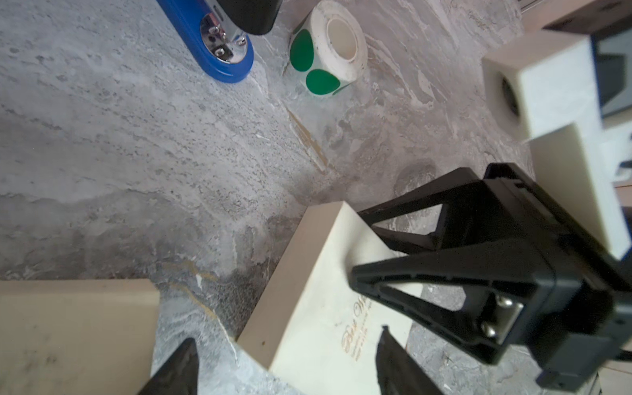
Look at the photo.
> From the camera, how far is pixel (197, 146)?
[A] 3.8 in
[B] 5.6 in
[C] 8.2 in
[B] 5.6 in
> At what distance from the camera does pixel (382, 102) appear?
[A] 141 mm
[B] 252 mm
[B] 252 mm
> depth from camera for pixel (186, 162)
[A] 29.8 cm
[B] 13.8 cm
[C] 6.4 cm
[B] 13.8 cm
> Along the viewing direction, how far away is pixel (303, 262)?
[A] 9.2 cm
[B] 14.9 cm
[B] 14.9 cm
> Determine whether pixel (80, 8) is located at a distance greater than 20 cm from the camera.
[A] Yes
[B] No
[B] No
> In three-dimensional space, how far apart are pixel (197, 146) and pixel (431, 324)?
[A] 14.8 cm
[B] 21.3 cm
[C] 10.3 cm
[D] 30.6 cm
[A] 14.8 cm
